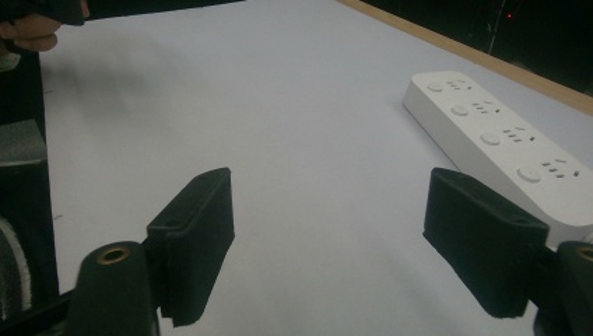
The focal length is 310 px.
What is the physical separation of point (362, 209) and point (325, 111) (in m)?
0.130

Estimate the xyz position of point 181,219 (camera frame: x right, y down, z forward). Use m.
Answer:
(-0.026, 0.012, 0.069)

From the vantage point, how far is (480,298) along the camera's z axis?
0.256 feet

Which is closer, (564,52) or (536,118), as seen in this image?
(536,118)

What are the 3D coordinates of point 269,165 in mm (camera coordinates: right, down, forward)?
(-23, -1, 259)

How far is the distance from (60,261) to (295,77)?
28.8 cm

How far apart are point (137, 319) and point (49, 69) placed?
0.431 m

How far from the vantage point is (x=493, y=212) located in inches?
2.90

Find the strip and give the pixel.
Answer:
(504, 150)

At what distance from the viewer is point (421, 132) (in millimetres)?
303

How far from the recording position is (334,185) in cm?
24.7

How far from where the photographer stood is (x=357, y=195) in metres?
0.240

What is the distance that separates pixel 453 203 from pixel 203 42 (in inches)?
16.88

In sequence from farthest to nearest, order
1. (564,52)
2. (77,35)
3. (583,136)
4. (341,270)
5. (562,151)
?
(564,52), (77,35), (583,136), (562,151), (341,270)

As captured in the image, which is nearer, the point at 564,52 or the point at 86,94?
the point at 86,94

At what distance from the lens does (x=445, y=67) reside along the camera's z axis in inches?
15.88

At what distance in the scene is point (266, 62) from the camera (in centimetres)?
39.8

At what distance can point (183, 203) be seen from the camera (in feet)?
0.250
